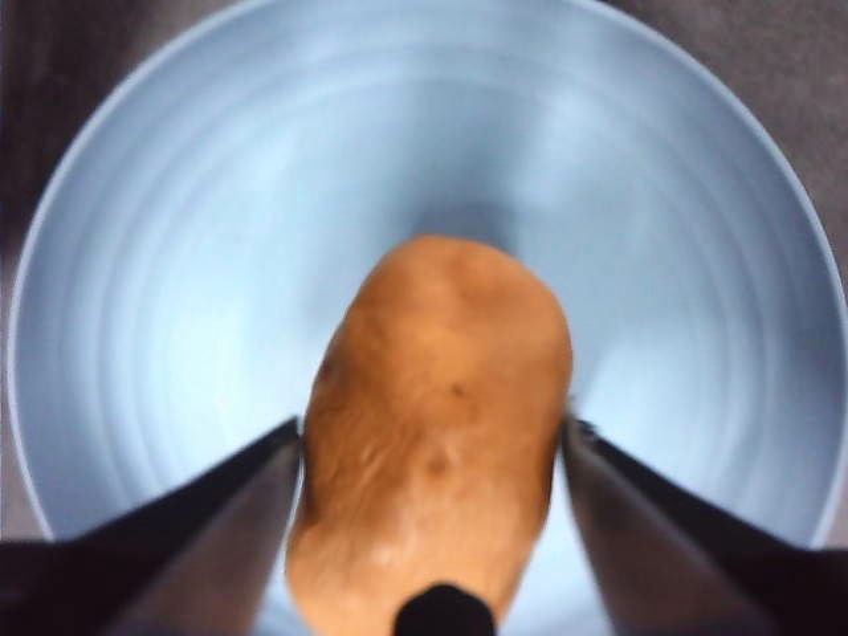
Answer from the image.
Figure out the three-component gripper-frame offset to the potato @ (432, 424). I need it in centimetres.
left by 0.0 cm, then up by 1.8 cm, then back by 2.6 cm
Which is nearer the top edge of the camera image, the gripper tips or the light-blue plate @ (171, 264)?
the light-blue plate @ (171, 264)
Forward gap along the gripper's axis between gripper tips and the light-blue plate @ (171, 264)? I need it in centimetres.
3.2 cm
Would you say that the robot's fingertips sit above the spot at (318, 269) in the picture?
no
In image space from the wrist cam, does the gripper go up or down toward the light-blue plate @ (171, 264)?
up
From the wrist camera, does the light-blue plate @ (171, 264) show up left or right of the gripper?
left
